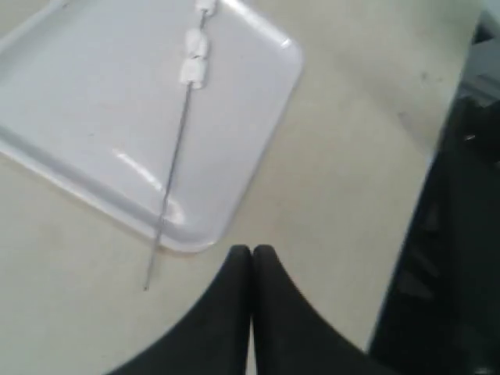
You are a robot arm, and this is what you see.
[INFO] tray in view: yes
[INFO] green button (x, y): no green button in this image
